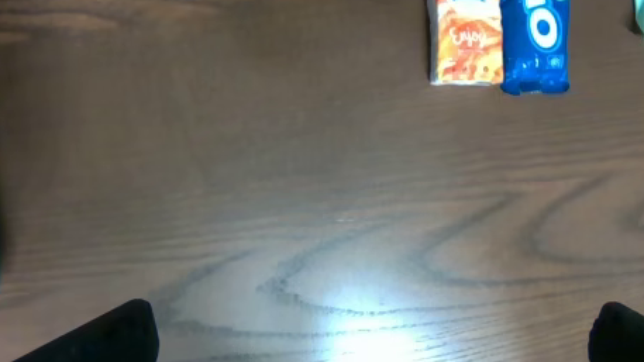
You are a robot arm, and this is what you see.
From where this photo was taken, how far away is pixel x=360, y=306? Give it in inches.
14.5
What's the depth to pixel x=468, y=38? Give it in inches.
12.9
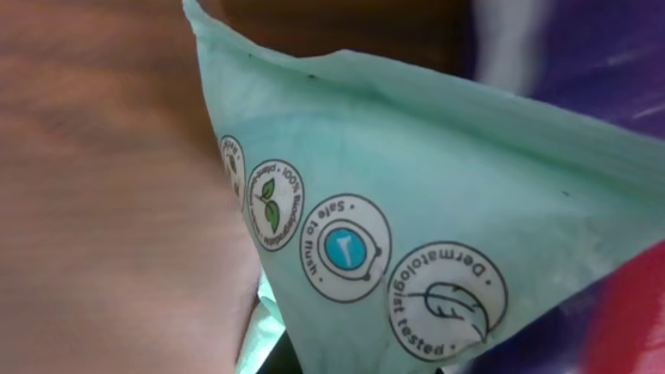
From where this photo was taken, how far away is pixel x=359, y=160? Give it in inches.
3.0
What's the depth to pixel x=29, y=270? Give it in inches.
4.6
